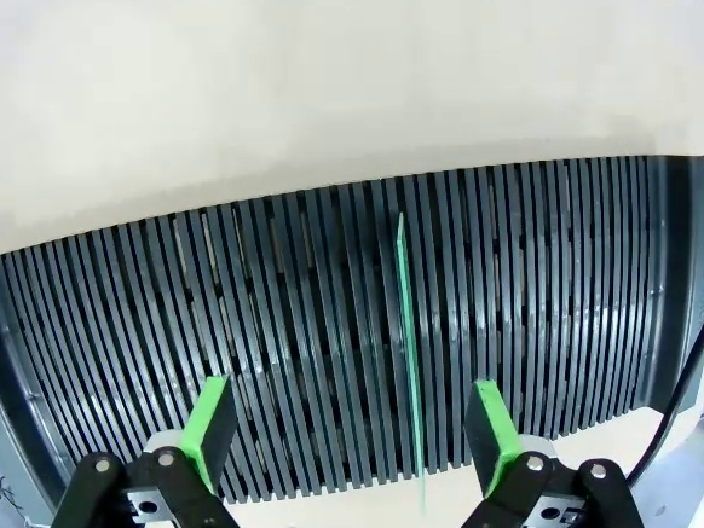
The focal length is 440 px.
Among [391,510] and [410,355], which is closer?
[410,355]

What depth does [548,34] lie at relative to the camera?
216mm

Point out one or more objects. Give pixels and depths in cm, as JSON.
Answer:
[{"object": "slotted rack", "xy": [140, 329], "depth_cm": 20.8}, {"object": "BCB", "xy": [408, 354], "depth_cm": 22.5}]

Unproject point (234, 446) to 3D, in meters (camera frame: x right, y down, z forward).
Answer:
(-0.068, 0.105, 0.227)

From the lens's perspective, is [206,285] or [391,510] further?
[391,510]

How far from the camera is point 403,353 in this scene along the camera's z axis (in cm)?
22.7

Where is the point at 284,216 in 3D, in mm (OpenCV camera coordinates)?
(-32, -23, 205)

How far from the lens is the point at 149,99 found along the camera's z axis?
0.660 feet

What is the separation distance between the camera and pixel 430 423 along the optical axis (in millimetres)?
238

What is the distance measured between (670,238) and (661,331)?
0.212 ft

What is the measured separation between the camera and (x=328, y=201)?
20.3cm

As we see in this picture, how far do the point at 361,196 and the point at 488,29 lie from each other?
0.125 meters

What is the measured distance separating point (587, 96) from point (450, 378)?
192 millimetres

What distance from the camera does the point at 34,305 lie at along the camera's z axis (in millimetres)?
196

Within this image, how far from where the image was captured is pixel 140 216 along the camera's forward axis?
0.703 ft

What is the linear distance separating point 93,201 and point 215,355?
0.110 m

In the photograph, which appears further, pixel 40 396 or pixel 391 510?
pixel 391 510

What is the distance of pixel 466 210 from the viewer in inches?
8.44
